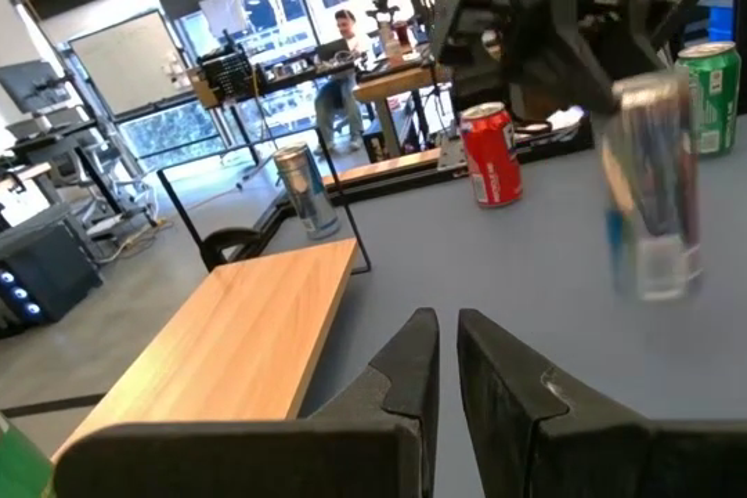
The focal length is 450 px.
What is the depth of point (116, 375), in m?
2.033
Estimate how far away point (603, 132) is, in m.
0.247
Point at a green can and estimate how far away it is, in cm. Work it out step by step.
Pixel: (710, 60)
Endpoints: (704, 43), (729, 149)
Apparent size = √((729 − 704)² + (149 − 43)²) = 109 px
True size ≈ 13.0 cm
Depth = focal length × true size / apparent size = 450 × 13.0 / 109 = 53.7 cm
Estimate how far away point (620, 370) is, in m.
0.320
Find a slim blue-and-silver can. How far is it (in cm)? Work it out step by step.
Pixel: (295, 161)
Endpoints: (290, 198), (323, 184)
Apparent size = √((323 − 290)² + (198 − 184)²) = 36 px
True size ≈ 5.2 cm
Depth = focal length × true size / apparent size = 450 × 5.2 / 36 = 65.0 cm
